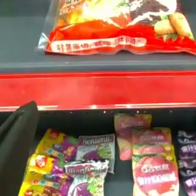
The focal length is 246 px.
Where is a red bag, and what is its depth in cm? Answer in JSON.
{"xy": [122, 18], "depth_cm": 25.8}
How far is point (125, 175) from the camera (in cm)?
63.3
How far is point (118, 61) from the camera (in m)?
0.257
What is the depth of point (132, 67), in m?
0.254
